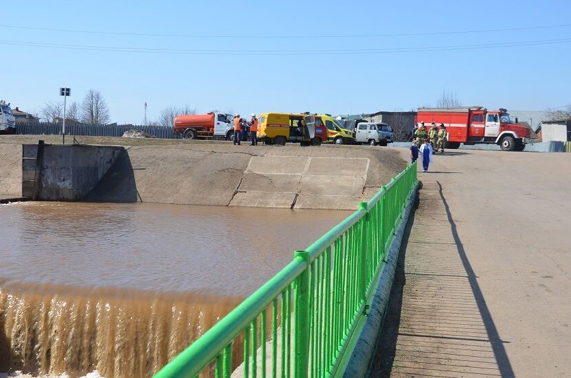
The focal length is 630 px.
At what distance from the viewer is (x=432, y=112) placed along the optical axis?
41119 mm

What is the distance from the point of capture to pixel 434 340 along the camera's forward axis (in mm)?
6113

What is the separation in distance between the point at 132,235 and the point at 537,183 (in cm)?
1670

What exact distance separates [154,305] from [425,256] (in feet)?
14.8

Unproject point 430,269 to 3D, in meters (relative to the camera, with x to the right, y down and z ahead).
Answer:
(2.17, 1.20, 9.39)

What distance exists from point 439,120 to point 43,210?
27.5m

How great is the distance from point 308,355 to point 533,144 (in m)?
50.0

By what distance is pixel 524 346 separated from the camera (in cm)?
595

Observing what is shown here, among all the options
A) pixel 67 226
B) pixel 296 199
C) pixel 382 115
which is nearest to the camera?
pixel 67 226

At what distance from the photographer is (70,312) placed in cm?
943

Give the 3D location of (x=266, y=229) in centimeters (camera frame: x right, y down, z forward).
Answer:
(-53, 113, 1760)

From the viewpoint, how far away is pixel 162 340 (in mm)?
9016

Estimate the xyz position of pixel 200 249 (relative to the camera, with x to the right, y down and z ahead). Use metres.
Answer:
(-1.92, 1.37, 14.12)

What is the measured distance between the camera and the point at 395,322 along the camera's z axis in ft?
22.1

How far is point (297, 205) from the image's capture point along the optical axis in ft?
75.8

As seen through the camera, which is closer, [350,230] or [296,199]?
[350,230]

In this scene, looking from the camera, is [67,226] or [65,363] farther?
[67,226]

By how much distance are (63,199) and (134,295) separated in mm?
15966

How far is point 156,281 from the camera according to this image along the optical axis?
10.8 m

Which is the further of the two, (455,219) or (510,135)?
(510,135)

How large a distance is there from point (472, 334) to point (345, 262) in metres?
2.01

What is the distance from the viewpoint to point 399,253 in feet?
35.1

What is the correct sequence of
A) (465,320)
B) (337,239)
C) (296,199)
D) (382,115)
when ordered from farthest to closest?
(382,115) > (296,199) > (465,320) > (337,239)
